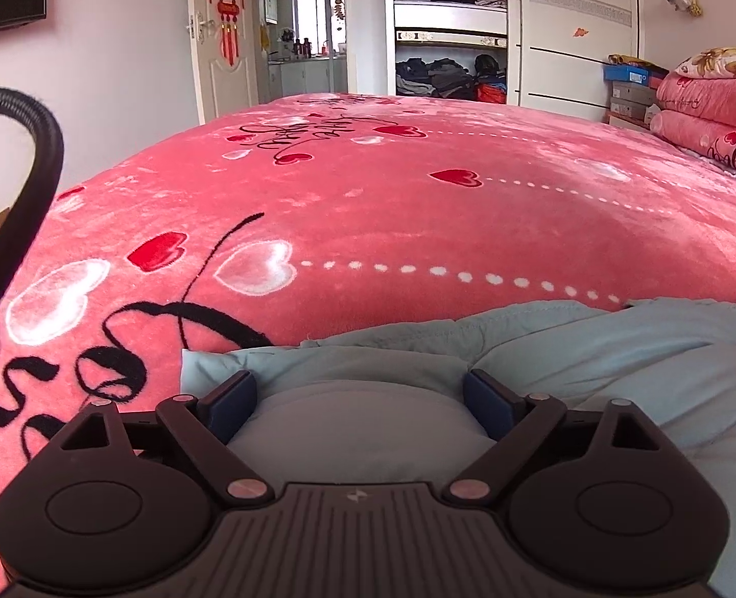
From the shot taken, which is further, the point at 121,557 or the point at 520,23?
the point at 520,23

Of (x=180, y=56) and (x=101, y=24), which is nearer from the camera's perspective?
(x=101, y=24)

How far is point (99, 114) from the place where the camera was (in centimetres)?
130.1

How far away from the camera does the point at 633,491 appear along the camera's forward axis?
53mm

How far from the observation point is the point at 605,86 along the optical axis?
69.79 inches

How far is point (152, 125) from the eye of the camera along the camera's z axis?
5.557ft

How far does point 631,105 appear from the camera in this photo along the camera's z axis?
158.9cm

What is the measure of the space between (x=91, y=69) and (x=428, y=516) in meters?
1.959

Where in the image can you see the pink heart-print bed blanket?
(433, 209)

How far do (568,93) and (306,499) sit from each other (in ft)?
8.237

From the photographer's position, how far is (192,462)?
0.070 metres

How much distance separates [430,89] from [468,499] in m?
2.473

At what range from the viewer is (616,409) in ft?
0.270

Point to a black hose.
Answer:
[34, 168]

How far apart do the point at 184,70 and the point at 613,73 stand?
2520mm

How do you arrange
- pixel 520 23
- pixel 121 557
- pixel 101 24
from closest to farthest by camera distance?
1. pixel 121 557
2. pixel 101 24
3. pixel 520 23

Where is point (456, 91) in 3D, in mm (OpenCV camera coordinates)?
(546, -1274, 2101)

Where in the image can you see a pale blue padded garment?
(612,362)

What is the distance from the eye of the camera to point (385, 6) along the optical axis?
1758 mm

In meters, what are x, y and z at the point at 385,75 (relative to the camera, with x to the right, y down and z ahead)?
(0.106, -1.324, 2.026)
